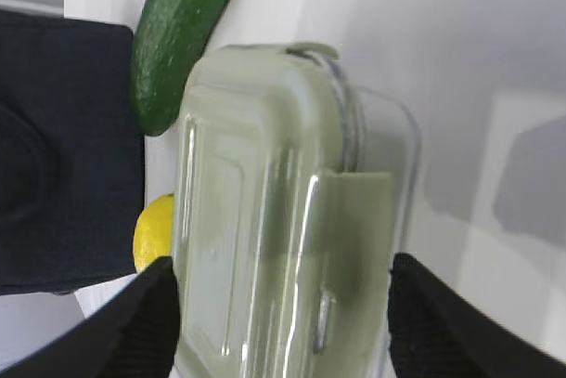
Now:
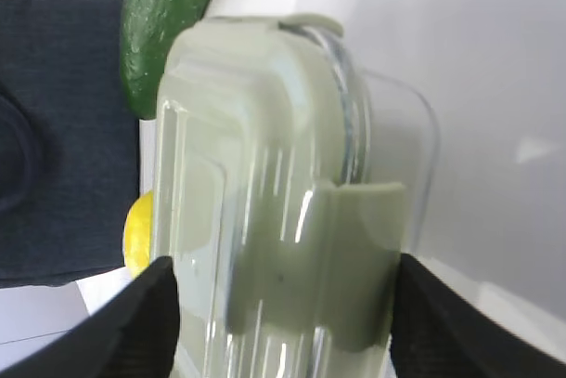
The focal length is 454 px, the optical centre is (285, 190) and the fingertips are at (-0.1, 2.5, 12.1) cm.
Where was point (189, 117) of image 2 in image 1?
[209, 126]
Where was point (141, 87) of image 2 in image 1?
[150, 106]
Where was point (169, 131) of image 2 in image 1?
[190, 139]
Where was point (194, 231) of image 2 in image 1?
[214, 222]
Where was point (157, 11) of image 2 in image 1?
[166, 40]
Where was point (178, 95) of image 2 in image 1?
[198, 109]
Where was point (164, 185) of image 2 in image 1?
[185, 186]
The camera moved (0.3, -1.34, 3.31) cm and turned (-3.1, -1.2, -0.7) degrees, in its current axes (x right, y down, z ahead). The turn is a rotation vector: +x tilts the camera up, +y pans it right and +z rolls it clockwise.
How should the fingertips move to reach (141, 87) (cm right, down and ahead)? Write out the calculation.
In image 1: (150, 106)
Lens distortion: small
Corrected for the turn = (150, 106) rotated by (3.1, 1.2, 0.7) degrees = (160, 79)
Parallax in x = 160 - 141 = 19 px
Pixels from centre = 160 - 285 = -125 px
Depth = (focal length * move right - pixels from centre * move ahead) / parallax = (454 * 0.3 - (-125) * 3.31) / 19 = (136.2 - (-413.75)) / 19 = 549.95 / 19 = 28.9 cm
Right of the camera = (x - centre x) * depth / focal length = (141 - 285) * 28.9 / 454 = -9.2 cm
Down from the camera = (y - centre y) * depth / focal length = (87 - 190) * 28.9 / 454 = -6.6 cm
Offset = (right, down, depth) - fingertips = (-9.2, -6.6, 28.9) - (-0.1, 2.5, 12.1) = (-9.1, -9.1, 16.8) cm
Is that point where the fingertips would close? no
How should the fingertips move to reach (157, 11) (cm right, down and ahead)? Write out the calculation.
In image 1: (166, 40)
Lens distortion: small
Corrected for the turn = (166, 40) rotated by (3.1, 1.2, 0.7) degrees = (176, 12)
Parallax in x = 176 - 157 = 19 px
Pixels from centre = 176 - 285 = -109 px
Depth = (focal length * move right - pixels from centre * move ahead) / parallax = (454 * 0.3 - (-109) * 3.31) / 19 = (136.2 - (-360.79)) / 19 = 496.99 / 19 = 26.2 cm
Right of the camera ≈ -7.3 cm
Down from the camera ≈ -10.2 cm
Offset = (right, down, depth) - fingertips = (-7.3, -10.2, 26.2) - (-0.1, 2.5, 12.1) = (-7.2, -12.7, 14.1) cm
Is that point where the fingertips would close? no
